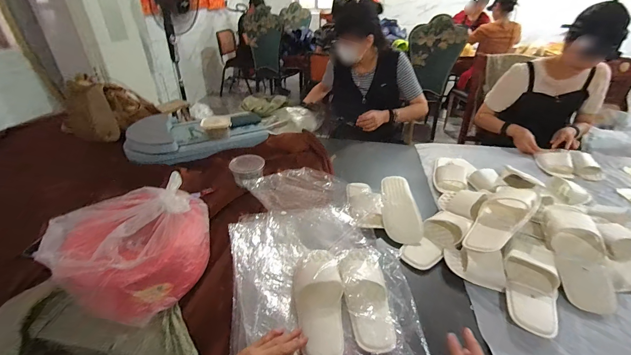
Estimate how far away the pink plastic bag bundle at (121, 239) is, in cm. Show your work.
Edge pixels: (33, 258), (200, 194)
True size across the line of sight ≈ 40.9 cm
Size in the image = √((200 - 33)² + (258 - 194)²) = 179 px
Focal length ≈ 290 px
Distance = focal length · true size / size in the image = 290 · 40.9 / 179 = 66.3 cm
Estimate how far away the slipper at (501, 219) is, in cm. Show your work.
Edge pixels: (527, 189), (468, 250)
True size across the line of sight ≈ 21.9 cm
Size in the image = √((527 - 468)² + (250 - 189)²) = 85 px
Distance = focal length · true size / size in the image = 290 · 21.9 / 85 = 74.7 cm
